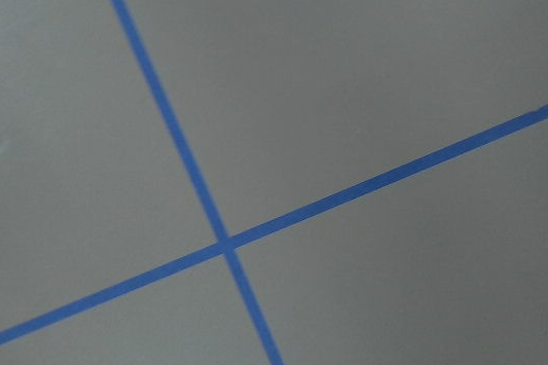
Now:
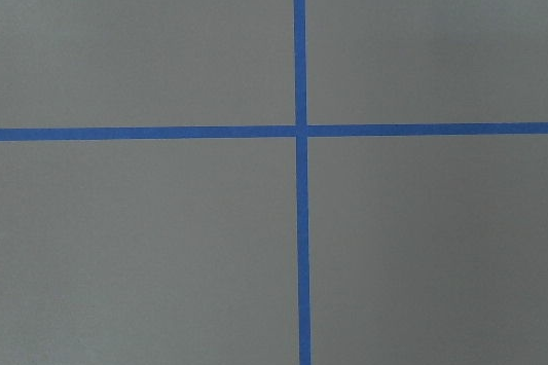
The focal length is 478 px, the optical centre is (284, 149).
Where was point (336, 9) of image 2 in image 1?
[211, 108]
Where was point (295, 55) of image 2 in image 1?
[188, 171]
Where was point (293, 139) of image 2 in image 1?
[221, 257]
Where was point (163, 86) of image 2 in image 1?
[74, 256]
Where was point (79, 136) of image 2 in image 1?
[16, 335]
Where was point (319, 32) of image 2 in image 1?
[202, 139]
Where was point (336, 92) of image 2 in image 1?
[245, 191]
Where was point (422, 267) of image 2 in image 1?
[407, 335]
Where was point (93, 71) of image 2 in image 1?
[2, 269]
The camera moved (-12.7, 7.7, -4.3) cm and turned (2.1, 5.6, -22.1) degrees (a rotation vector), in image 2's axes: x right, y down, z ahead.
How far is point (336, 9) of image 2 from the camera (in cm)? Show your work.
Match in image 1: (211, 108)
Lens distortion: small
Corrected for the turn = (211, 108) rotated by (-2.1, -5.6, 22.1) degrees = (182, 91)
Disparity in x = 182 - 336 = -154 px
Pixels from centre = 182 - 284 = -102 px
Depth = (focal length * move right - pixels from centre * move ahead) / disparity = (478 * (-12.7) - (-102) * (-4.3)) / (-154) = (-6070.6 - 438.6) / (-154) = -6509.2 / (-154) = 42.3 cm
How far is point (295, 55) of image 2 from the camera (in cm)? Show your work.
Match in image 1: (188, 171)
Lens distortion: small
Corrected for the turn = (188, 171) rotated by (-2.1, -5.6, 22.1) degrees = (135, 141)
Disparity in x = 135 - 295 = -160 px
Pixels from centre = 135 - 284 = -149 px
Depth = (focal length * move right - pixels from centre * move ahead) / disparity = (478 * (-12.7) - (-149) * (-4.3)) / (-160) = (-6070.6 - 640.7) / (-160) = -6711.3 / (-160) = 41.9 cm
